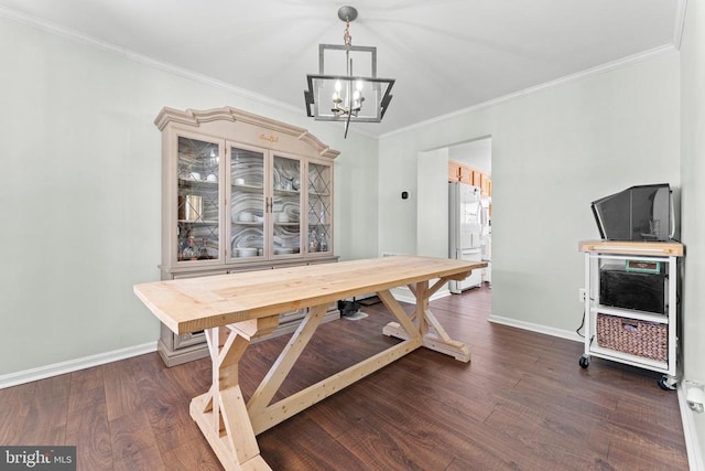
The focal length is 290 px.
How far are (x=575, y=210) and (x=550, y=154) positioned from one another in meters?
0.57

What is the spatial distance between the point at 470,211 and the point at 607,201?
2.83 meters

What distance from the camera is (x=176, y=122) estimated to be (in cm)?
225

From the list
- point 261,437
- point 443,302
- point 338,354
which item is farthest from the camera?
point 443,302

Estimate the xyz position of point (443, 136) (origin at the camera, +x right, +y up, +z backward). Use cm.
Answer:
(113, 124, -362)

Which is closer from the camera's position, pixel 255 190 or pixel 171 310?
pixel 171 310

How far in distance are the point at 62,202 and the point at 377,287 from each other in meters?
2.29

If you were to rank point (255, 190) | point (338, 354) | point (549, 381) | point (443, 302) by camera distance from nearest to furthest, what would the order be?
point (549, 381)
point (338, 354)
point (255, 190)
point (443, 302)

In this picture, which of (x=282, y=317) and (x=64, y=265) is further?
(x=282, y=317)

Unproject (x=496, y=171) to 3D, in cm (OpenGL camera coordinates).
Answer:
(156, 69, -315)

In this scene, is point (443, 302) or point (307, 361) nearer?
point (307, 361)

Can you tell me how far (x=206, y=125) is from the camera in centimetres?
240

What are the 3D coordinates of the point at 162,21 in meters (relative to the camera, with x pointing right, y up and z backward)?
(-1.28, 1.44, -1.96)

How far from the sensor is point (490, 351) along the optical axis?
241 centimetres

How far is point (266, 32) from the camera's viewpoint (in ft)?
6.81

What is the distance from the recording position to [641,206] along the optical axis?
6.63 ft

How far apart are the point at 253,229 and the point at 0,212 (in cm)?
161

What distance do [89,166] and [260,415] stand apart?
7.09ft

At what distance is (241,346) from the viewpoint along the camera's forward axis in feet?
4.17

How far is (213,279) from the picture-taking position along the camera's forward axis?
1560 millimetres

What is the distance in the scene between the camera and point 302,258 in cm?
304

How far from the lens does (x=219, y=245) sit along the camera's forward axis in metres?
2.51

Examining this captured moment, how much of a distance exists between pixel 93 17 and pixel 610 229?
3875 mm
